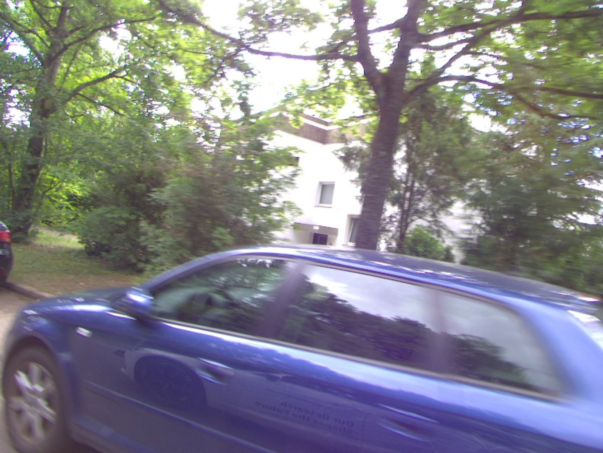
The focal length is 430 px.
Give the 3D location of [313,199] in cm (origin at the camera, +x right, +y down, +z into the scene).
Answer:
(61, -128, 2114)

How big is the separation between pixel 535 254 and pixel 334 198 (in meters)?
16.0

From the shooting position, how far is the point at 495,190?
411 cm

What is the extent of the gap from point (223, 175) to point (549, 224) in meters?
3.65

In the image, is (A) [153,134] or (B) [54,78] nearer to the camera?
(A) [153,134]

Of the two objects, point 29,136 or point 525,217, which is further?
point 29,136

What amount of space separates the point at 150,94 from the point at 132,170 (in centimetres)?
152

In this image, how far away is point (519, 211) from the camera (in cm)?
379

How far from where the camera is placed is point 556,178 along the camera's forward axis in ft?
13.2

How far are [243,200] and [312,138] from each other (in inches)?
615

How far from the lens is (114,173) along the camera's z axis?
8745mm

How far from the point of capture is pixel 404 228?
38.8 ft

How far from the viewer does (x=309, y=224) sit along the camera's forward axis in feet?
64.1

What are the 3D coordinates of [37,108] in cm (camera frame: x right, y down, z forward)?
(-566, -244, 992)

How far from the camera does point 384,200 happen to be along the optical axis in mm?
5850

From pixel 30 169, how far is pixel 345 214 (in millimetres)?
11791

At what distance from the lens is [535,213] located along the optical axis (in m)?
3.83

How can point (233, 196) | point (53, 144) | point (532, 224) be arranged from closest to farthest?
point (532, 224) < point (233, 196) < point (53, 144)

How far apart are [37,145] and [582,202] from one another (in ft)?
38.1

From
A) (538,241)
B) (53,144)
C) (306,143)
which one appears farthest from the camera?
(306,143)

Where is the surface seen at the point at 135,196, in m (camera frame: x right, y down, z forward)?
(-3.43, -0.60, 9.39)

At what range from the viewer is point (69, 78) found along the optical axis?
37.4 ft

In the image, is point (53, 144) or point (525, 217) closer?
point (525, 217)
